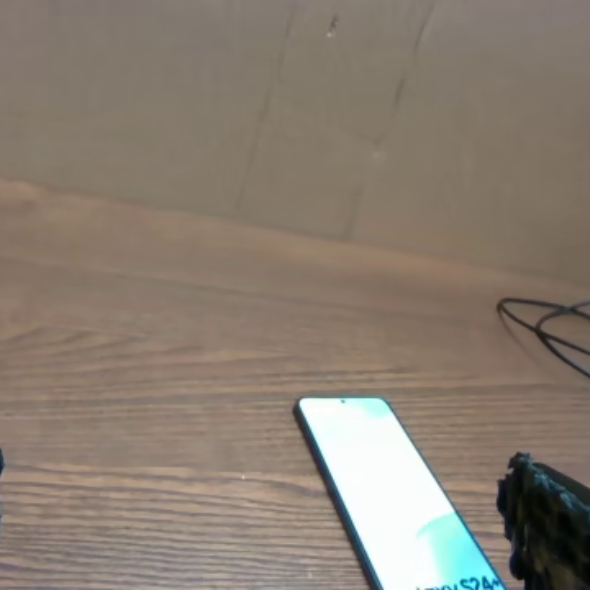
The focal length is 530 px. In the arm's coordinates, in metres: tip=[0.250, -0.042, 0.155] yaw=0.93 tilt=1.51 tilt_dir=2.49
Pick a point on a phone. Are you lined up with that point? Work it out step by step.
Phone: at (415, 546)
Where the gripper would land if lowered straight down: below the image
Error right in the image ≈ 0.135 m
Error up in the image ≈ 0.118 m
Image right, in the arm's axes = (cos(yaw), sin(yaw)) = (cos(0.93), sin(0.93)) = (0.598, 0.802)
Image up, in the arm's axes = (-sin(yaw), cos(yaw)) = (-0.802, 0.598)
Move = error right × image right + error up × image up = 0.135 × (0.598, 0.802) + 0.118 × (-0.802, 0.598) = (-0.014, 0.179) m
New position = tip + move = (0.250, -0.042) + (-0.014, 0.179) = (0.236, 0.137) m
Length of the move = √((-0.014)² + 0.179²) = 0.180 m
Lined up (within 0.02 m)? 0.180 ≥ 0.02, so no
